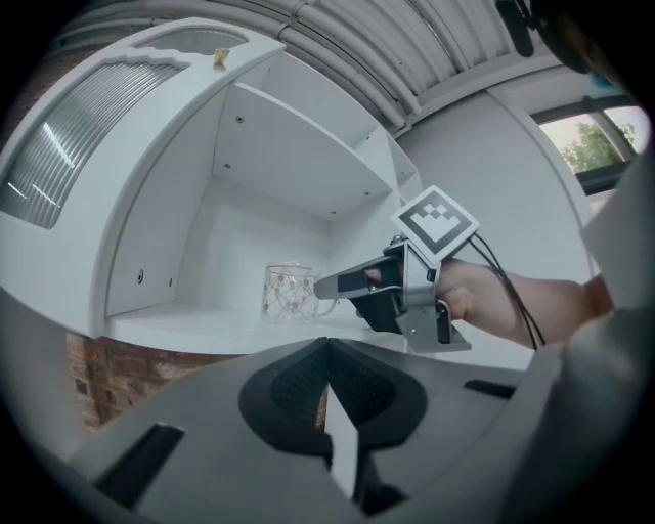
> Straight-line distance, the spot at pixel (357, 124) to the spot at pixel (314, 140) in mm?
358 mm
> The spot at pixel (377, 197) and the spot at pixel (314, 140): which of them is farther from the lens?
the spot at pixel (377, 197)
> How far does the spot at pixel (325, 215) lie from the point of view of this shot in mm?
484 mm
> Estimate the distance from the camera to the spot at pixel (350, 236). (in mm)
440 mm
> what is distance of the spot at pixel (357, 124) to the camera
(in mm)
433 mm
